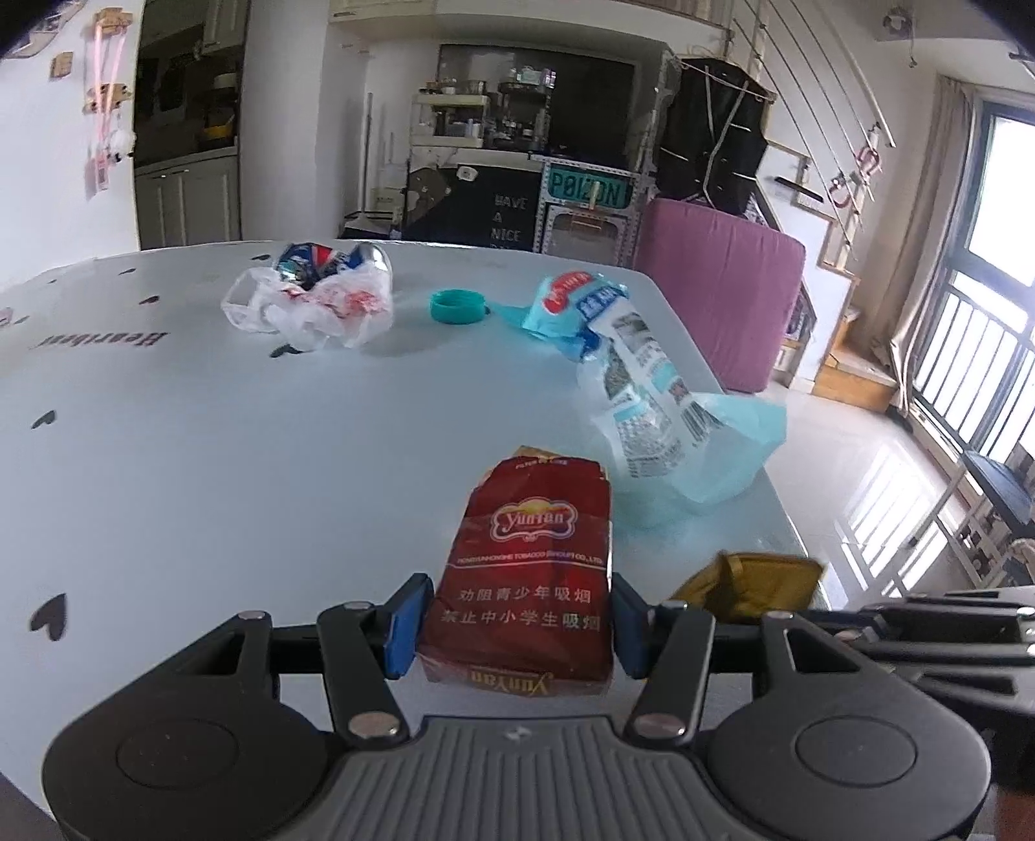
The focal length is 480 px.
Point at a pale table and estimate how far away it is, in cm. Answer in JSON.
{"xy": [195, 466], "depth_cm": 22.2}
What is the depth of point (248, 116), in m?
1.511
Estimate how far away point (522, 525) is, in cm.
14.7
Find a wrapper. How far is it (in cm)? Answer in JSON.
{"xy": [751, 579], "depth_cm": 14.4}
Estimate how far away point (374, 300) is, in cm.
27.6
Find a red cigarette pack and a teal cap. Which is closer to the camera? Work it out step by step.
Red cigarette pack: at (531, 557), depth ≈ 13.7 cm
Teal cap: at (458, 306), depth ≈ 38.5 cm
Comparison: 13.7 < 38.5
Closer: red cigarette pack
